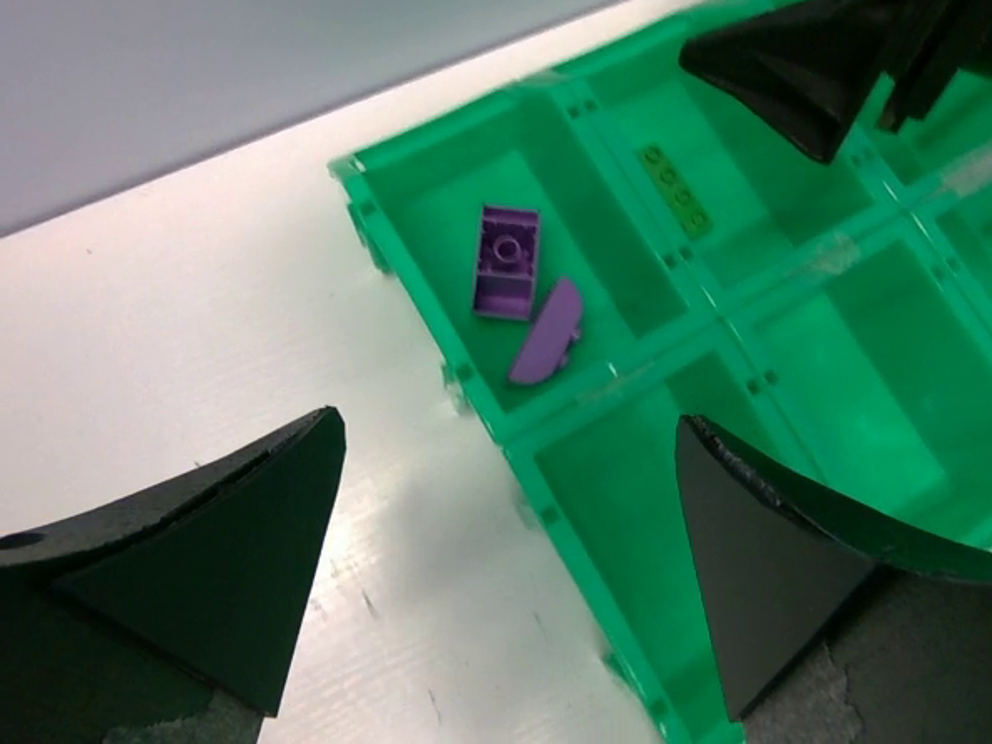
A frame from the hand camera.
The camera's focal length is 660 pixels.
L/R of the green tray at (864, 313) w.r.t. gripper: Right
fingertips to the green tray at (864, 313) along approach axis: 17.9 cm
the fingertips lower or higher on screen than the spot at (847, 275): Lower
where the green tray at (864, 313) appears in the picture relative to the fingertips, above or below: Above
